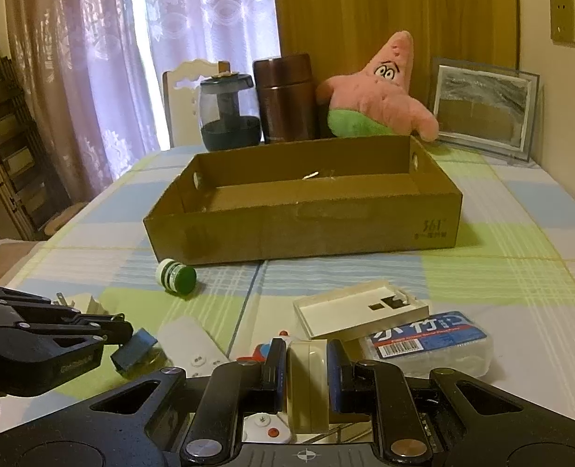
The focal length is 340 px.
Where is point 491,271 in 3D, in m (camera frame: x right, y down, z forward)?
(0.205, 0.035, 0.309)

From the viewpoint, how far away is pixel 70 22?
4.423 feet

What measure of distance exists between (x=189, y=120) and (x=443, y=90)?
108.4cm

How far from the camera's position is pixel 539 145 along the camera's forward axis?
1.727ft

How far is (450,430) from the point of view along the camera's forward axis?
6.2 centimetres

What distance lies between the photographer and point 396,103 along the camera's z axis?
0.550m

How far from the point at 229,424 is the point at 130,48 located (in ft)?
5.988

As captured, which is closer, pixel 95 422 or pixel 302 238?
pixel 95 422

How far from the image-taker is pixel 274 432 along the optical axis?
0.625 feet

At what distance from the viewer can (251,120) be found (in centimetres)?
67.0

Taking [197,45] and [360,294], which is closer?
[360,294]

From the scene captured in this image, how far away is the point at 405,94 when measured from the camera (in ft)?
1.869

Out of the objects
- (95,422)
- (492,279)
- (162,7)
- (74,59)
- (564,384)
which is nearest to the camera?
(95,422)

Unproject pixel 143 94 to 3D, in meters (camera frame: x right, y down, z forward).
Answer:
(-0.713, -0.699, 1.538)

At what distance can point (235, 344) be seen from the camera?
0.911 ft

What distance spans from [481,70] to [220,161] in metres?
0.506

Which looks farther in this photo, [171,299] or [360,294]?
[171,299]

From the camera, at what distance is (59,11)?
1.312 m

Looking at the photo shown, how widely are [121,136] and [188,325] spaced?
1732mm

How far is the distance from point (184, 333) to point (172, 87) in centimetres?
136.9

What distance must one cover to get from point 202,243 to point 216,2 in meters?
1.404

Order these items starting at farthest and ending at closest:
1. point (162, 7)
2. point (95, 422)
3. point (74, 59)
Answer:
point (74, 59) > point (162, 7) > point (95, 422)

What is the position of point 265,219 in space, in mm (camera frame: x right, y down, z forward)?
(-22, -13, 343)
